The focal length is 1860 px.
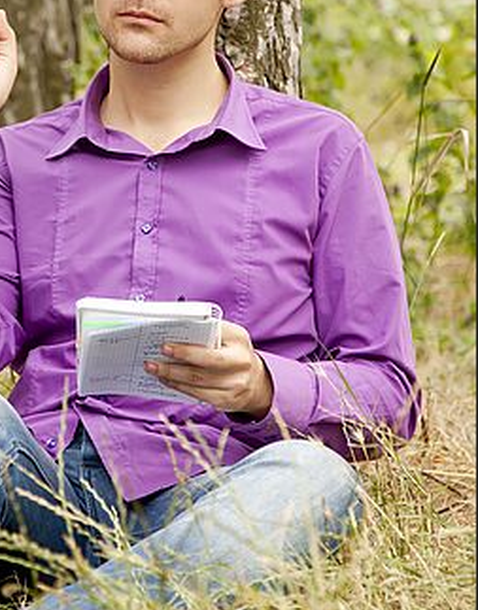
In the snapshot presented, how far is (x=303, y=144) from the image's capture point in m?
3.39

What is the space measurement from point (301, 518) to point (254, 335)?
43 centimetres

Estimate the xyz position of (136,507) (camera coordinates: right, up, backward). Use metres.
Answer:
(-0.18, -0.36, -3.29)

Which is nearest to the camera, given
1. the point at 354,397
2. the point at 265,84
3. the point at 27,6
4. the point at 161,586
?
the point at 161,586

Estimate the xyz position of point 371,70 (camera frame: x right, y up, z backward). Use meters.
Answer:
(0.62, 1.09, -8.66)

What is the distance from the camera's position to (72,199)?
134 inches

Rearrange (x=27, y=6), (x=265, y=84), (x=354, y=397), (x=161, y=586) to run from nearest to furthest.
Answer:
(x=161, y=586)
(x=354, y=397)
(x=265, y=84)
(x=27, y=6)

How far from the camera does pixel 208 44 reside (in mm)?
3411

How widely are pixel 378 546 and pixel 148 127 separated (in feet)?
2.88

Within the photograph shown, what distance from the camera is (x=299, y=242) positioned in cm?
336

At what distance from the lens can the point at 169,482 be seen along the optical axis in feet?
10.7

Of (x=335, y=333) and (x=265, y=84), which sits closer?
(x=335, y=333)

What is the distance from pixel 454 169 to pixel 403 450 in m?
1.84

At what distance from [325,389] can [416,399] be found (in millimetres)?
317

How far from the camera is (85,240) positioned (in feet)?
11.0

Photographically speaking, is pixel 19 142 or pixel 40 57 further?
pixel 40 57

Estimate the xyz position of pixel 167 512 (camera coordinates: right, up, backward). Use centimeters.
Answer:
(-12, -36, -322)

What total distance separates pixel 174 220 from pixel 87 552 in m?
0.61

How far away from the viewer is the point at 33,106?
595 cm

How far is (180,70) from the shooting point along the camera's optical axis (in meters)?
3.38

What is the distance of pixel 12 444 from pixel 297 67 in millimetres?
1430

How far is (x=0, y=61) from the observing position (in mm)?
3293

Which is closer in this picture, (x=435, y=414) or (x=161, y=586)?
(x=161, y=586)
